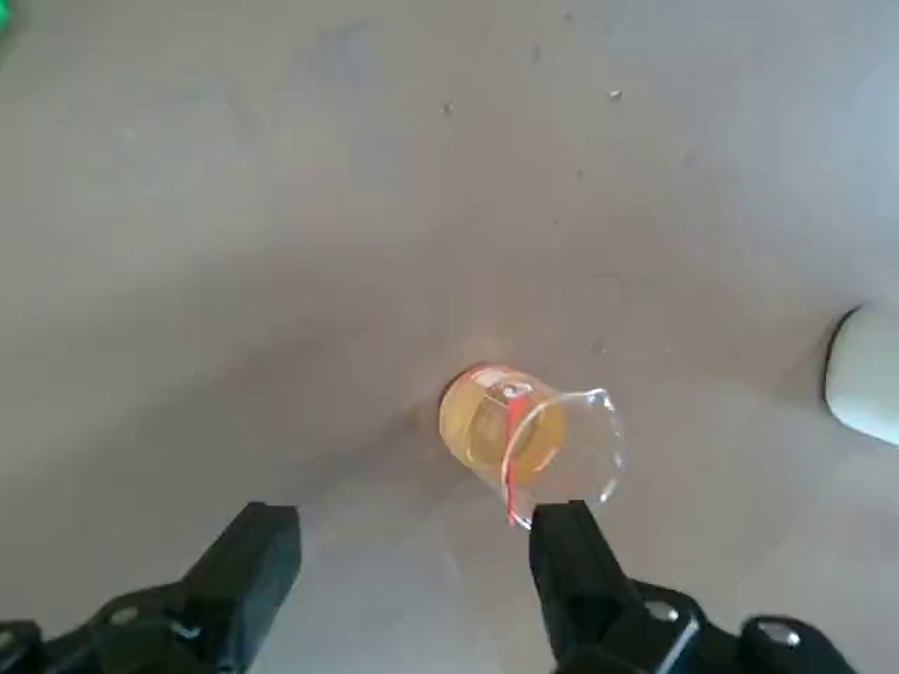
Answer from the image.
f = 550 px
Q: Width of the solution near 485,426 please.
A. 27.8 centimeters B. 18.2 centimeters C. 7.7 centimeters D. 11.8 centimeters
A: C
Q: please estimate depth for the solution near 485,426
A. 30.4 centimeters B. 19.3 centimeters
A: A
